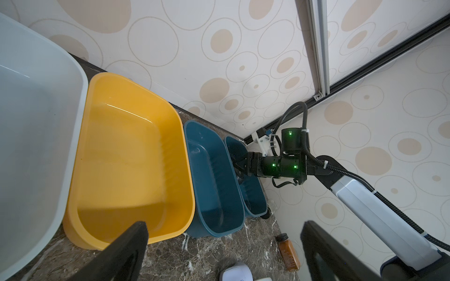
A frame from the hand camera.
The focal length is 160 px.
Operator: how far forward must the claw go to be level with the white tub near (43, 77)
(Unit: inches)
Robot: 6.3 in
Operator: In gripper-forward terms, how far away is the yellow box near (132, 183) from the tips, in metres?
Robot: 0.140 m
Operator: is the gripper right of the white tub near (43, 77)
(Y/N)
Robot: Y
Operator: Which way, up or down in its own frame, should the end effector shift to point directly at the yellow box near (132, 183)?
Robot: down
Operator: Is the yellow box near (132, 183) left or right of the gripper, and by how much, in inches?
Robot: 5.9 in to the left
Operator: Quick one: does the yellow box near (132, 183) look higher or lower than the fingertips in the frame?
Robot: higher
